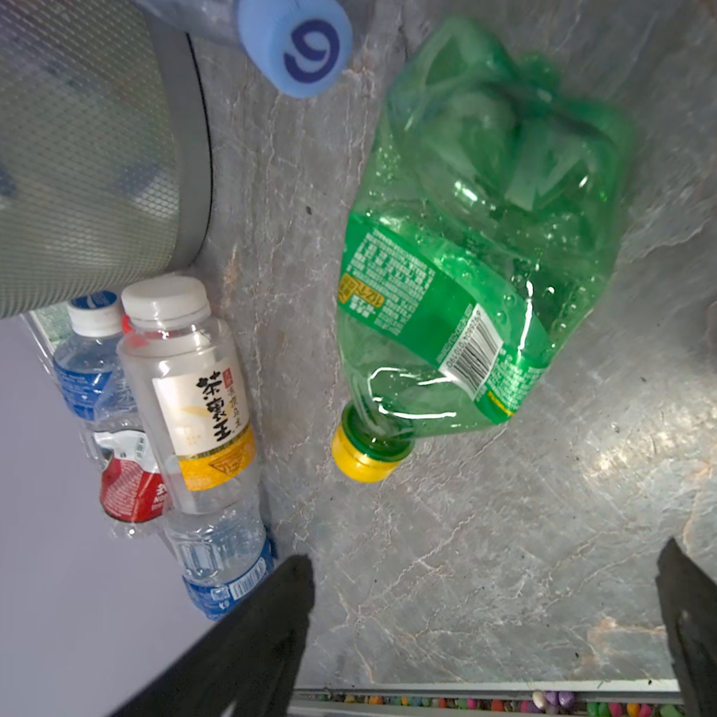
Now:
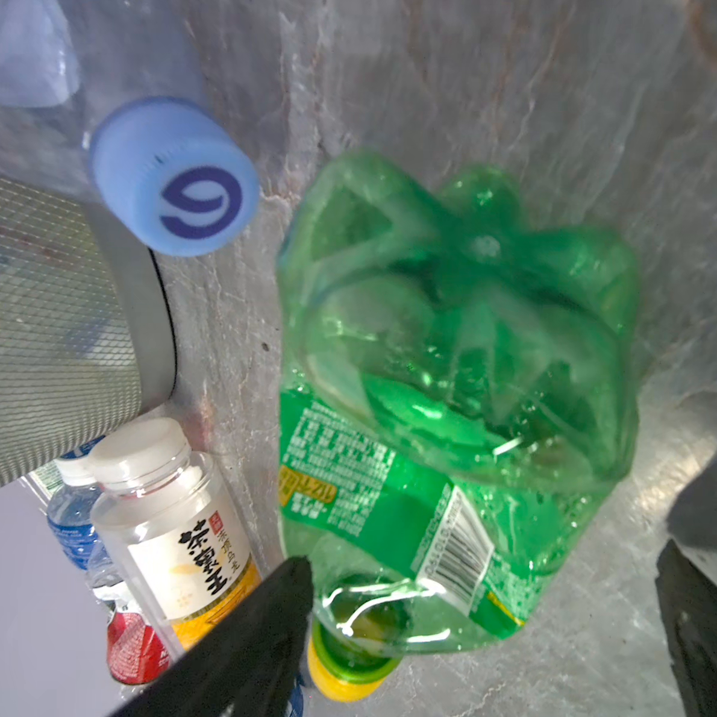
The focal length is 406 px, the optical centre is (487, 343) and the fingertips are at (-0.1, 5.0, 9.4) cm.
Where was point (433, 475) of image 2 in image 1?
[460, 296]
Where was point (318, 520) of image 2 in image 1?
[368, 320]
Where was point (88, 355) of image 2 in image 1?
[138, 198]
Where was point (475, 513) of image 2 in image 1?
[490, 322]
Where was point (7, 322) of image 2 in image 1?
[84, 145]
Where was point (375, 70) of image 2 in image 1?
out of view
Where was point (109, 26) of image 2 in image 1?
out of view
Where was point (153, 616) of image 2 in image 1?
[161, 450]
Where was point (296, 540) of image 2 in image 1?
[347, 336]
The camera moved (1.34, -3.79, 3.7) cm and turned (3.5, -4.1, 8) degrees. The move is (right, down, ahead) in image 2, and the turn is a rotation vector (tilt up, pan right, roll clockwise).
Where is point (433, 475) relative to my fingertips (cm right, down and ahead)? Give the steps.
In image 1: (460, 296)
Lens distortion: small, but non-square pixels can throw off triangulation
Depth ≈ 10.4 cm
Right of the camera ≈ -1.4 cm
Down from the camera ≈ 3.2 cm
Offset = (right, down, depth) - fingertips = (-1.4, 3.2, 10.4) - (-0.1, 5.0, 9.4) = (-1.3, -1.8, 1.0) cm
Between the fingers? no
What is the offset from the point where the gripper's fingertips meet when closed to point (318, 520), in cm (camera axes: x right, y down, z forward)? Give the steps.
In image 1: (368, 320)
Lens distortion: small, but non-square pixels can throw off triangulation
Depth ≈ 10.8 cm
Right of the camera ≈ -4.5 cm
Down from the camera ≈ 4.4 cm
Offset = (right, down, depth) - fingertips = (-4.5, 4.4, 10.8) - (-0.1, 5.0, 9.4) = (-4.4, -0.6, 1.4) cm
Between the fingers? no
